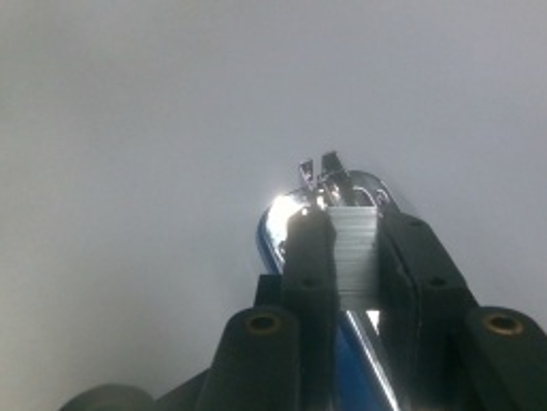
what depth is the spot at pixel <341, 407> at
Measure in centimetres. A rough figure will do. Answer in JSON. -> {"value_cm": 15}
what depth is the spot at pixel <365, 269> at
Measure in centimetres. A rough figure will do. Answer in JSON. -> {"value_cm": 9}
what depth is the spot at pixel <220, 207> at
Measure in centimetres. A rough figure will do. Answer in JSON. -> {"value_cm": 21}
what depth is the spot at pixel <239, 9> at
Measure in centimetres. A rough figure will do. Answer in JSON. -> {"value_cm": 27}
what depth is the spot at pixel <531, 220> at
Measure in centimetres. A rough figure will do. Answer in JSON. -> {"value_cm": 19}
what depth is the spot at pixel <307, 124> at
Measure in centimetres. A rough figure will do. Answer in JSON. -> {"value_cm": 22}
